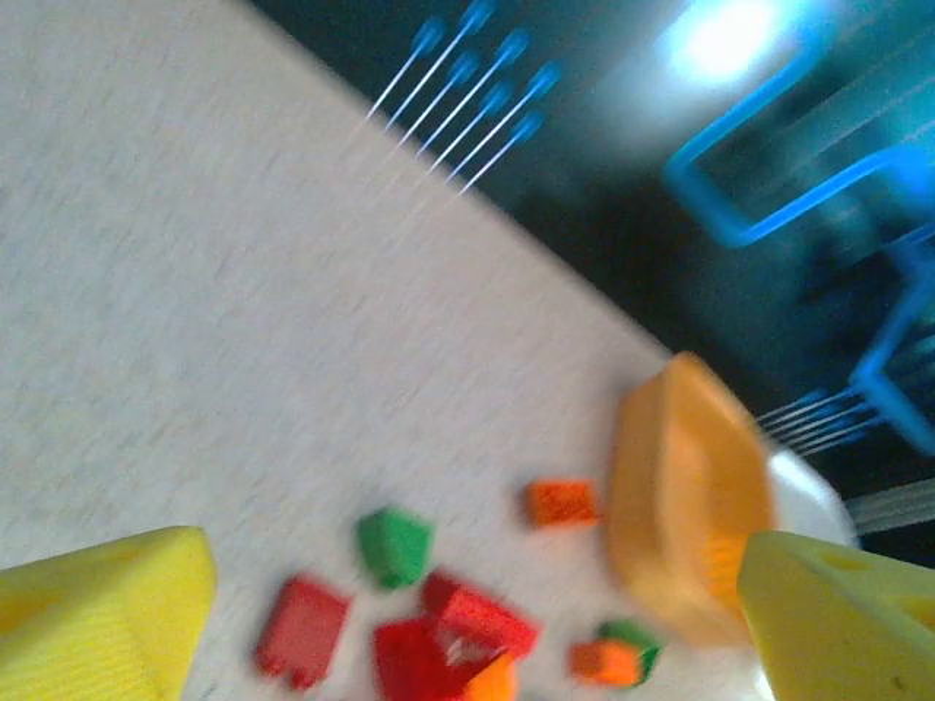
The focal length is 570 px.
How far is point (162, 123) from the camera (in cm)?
35.1
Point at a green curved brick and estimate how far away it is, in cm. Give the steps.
Position in the image: (395, 539)
Edges: (387, 507), (410, 584)
Apparent size = √((410 - 387)² + (584 - 507)²) = 80 px
Actual size ≈ 4.0 cm
Depth = focal length × actual size / apparent size = 570 × 4.0 / 80 = 28.5 cm
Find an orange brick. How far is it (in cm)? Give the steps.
Position in the image: (560, 503)
Edges: (562, 481), (562, 525)
Apparent size = 525 - 481 = 44 px
Actual size ≈ 3.1 cm
Depth = focal length × actual size / apparent size = 570 × 3.1 / 44 = 40.2 cm
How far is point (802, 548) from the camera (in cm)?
8.0
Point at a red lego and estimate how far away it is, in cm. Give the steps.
Position in the image: (297, 646)
Edges: (269, 619), (334, 647)
Apparent size = √((334 - 269)² + (647 - 619)²) = 71 px
Actual size ≈ 3.3 cm
Depth = focal length × actual size / apparent size = 570 × 3.3 / 71 = 26.5 cm
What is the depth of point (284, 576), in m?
0.28
